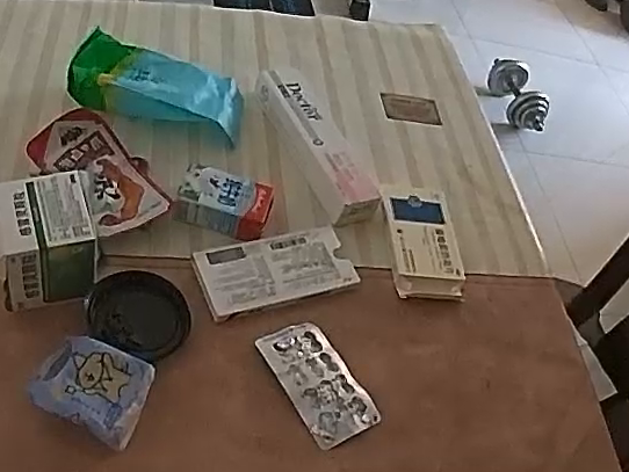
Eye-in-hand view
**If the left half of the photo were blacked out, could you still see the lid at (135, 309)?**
no

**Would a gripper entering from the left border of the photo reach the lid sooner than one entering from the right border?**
yes

